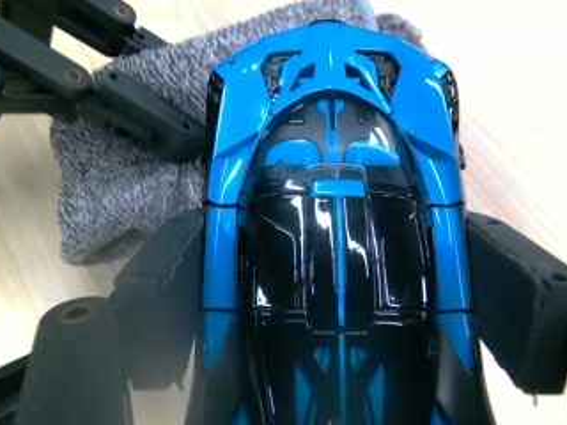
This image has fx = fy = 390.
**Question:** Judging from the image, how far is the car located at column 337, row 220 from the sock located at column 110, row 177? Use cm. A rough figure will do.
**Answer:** It comes to 10 cm.

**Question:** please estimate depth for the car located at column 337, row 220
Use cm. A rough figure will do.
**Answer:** Around 8 cm.

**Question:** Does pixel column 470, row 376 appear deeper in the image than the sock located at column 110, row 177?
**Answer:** No.

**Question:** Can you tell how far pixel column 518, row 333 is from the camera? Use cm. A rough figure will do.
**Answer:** I'd estimate 7 cm.

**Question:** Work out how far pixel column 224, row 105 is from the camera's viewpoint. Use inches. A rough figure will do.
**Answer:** The camera is 4 in from pixel column 224, row 105.

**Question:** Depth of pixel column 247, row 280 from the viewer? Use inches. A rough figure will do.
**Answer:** Roughly 3 in from the viewpoint.

